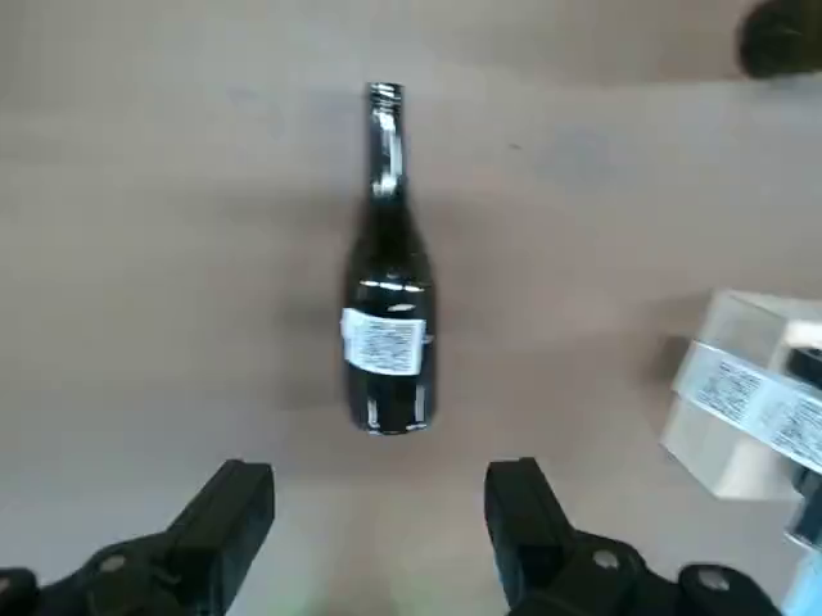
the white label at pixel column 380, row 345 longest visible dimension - 7cm.
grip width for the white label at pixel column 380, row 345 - 5cm.
